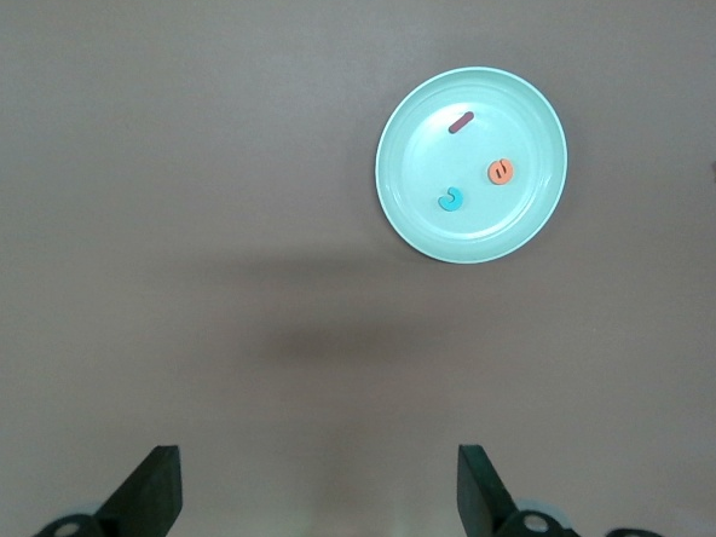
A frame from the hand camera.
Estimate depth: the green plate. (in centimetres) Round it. 48 centimetres, roughly.
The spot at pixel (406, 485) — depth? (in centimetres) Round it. I'd say 60 centimetres.
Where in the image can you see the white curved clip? I don't see any white curved clip in this image.
